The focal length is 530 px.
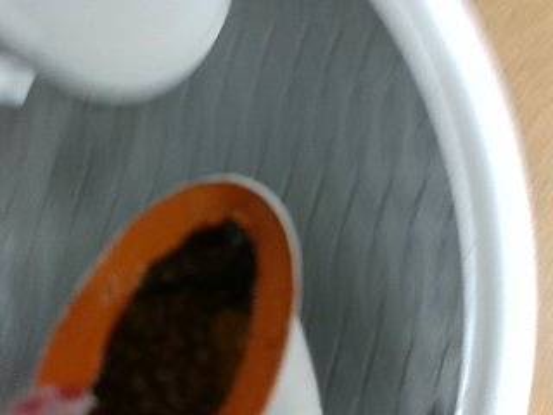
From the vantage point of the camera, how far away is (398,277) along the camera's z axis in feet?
0.506

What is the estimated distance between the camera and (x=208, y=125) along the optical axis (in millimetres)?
158

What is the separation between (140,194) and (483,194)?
9.9cm

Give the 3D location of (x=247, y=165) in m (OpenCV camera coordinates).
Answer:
(-0.011, -0.012, 0.157)

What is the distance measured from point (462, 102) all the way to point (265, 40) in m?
0.061

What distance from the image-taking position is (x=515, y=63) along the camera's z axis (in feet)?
1.135

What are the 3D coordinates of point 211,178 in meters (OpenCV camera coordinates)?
(-0.022, -0.008, 0.156)

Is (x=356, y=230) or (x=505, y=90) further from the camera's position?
(x=505, y=90)

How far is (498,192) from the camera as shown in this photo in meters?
0.149

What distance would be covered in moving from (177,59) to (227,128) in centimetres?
2.4

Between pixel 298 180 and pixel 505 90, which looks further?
pixel 505 90

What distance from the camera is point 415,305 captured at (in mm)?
154

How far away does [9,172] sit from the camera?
6.10 inches

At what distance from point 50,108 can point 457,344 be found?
0.137m

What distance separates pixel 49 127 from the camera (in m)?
0.157

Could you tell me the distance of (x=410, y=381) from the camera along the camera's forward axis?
0.151 metres

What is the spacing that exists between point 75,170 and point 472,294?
0.121 m

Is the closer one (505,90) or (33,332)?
(33,332)

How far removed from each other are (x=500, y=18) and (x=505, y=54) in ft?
0.081

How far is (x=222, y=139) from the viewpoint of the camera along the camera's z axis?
0.158 meters

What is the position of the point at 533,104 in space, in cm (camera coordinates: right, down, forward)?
(16.0, -6.6, 34.3)
